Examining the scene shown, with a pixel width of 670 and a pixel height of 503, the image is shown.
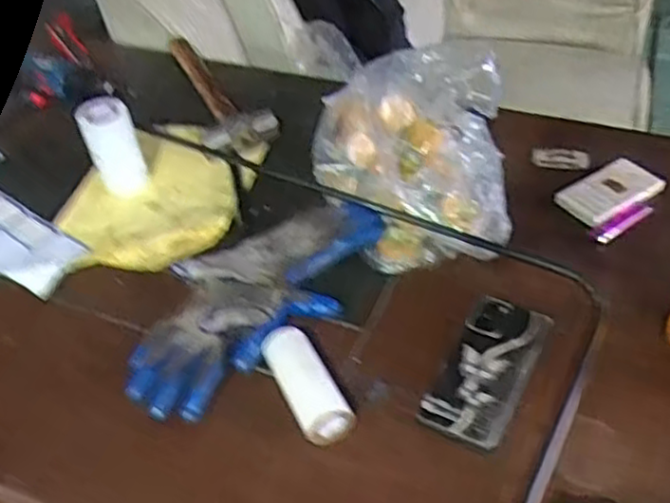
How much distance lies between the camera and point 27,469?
611 mm

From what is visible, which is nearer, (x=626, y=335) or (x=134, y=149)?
(x=626, y=335)

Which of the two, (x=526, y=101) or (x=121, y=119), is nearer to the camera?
(x=121, y=119)

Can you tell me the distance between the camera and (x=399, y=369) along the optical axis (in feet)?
2.146

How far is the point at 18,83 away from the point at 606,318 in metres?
0.884

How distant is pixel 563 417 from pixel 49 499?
434 millimetres

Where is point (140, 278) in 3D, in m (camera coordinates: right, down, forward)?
(-0.210, 0.029, 0.773)

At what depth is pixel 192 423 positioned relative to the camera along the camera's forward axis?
62.0 cm

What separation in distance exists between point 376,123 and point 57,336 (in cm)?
41.7

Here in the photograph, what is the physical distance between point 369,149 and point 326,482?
1.262 feet

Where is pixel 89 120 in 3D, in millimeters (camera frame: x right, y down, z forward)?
(-284, -152, 824)

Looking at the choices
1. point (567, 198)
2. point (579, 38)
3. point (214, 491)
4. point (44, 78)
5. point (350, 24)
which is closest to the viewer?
point (214, 491)

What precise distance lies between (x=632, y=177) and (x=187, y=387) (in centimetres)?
53.2

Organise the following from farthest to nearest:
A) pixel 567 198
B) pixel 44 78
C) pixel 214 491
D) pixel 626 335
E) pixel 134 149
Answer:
pixel 44 78 > pixel 134 149 > pixel 567 198 > pixel 626 335 > pixel 214 491

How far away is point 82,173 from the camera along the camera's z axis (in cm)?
89.4

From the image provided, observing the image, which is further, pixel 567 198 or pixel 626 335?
pixel 567 198

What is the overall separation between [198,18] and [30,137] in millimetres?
357

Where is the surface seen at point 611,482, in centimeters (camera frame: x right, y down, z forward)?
(21.8, 18.2, 56.2)

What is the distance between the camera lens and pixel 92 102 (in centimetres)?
83.0

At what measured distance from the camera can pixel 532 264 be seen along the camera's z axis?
27.42 inches

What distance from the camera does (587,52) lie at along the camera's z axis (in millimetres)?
1751

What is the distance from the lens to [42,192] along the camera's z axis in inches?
34.61

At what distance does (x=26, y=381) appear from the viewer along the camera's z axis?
0.678 m
